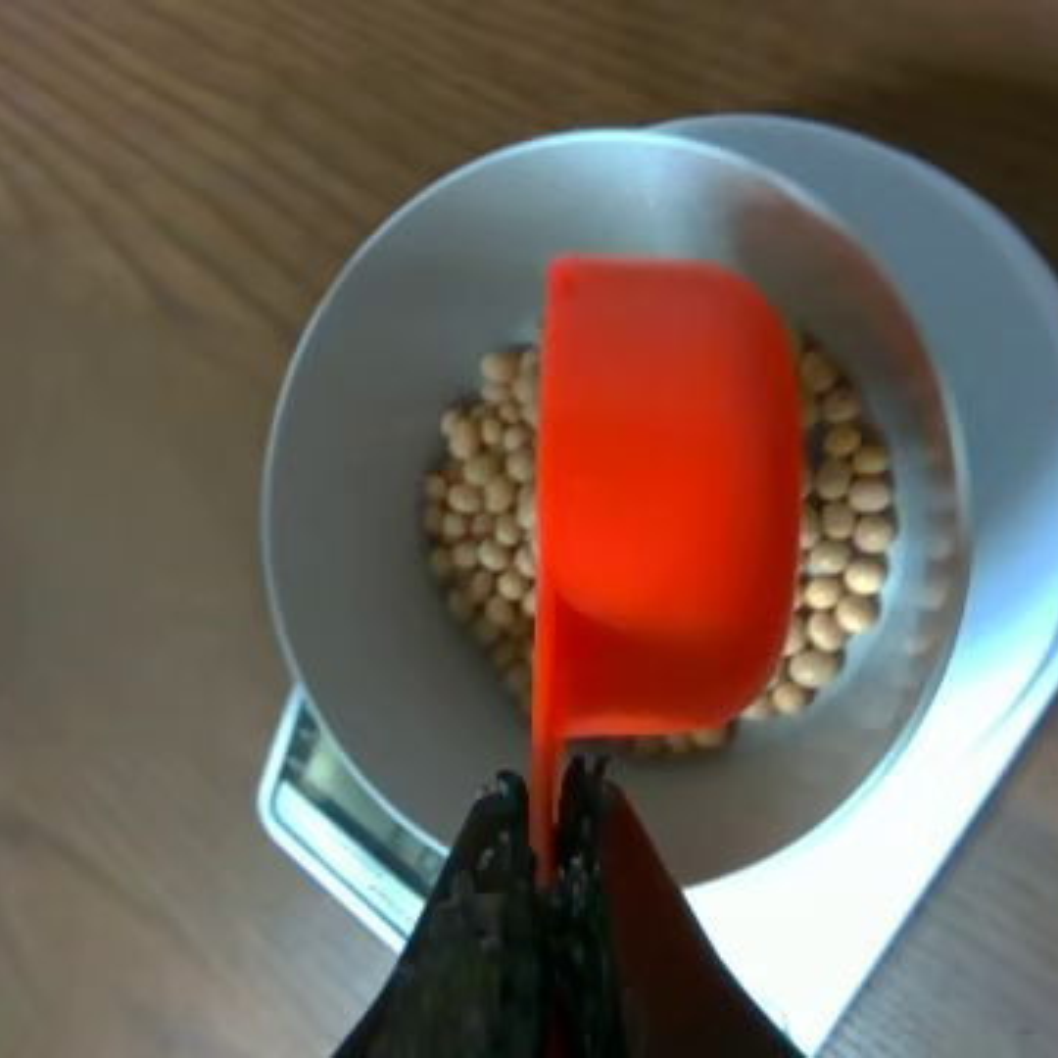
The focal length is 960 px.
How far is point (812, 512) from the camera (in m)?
0.17
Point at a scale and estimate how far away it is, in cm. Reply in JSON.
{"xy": [803, 915], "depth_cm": 19.1}
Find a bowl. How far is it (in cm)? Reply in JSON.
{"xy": [580, 192], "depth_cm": 15.3}
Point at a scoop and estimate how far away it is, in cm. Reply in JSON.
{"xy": [665, 371], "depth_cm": 9.3}
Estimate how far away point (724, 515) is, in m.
0.09
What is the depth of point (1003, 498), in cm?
15.9
